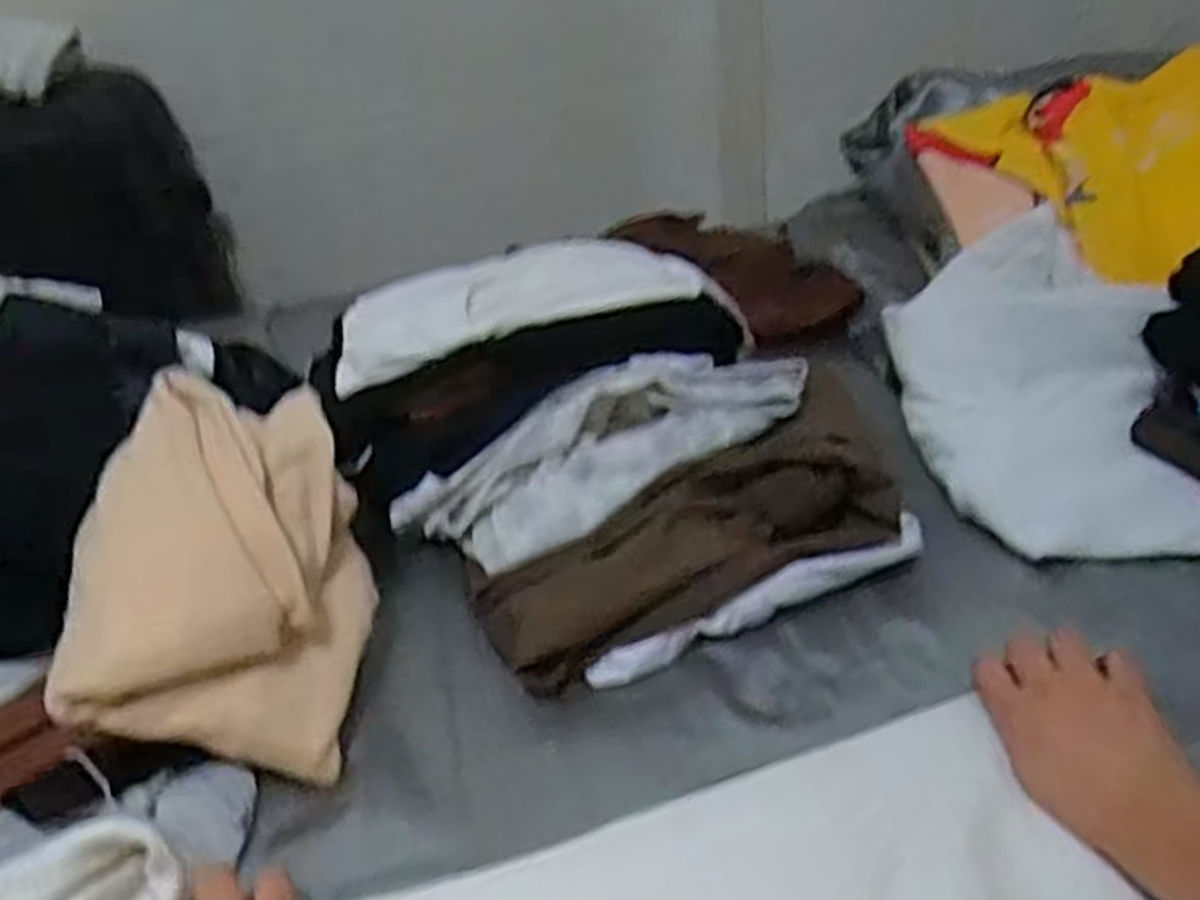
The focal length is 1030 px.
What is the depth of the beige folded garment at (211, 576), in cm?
61.5
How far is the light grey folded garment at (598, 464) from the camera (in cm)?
70.9
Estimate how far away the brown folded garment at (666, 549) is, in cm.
65.5
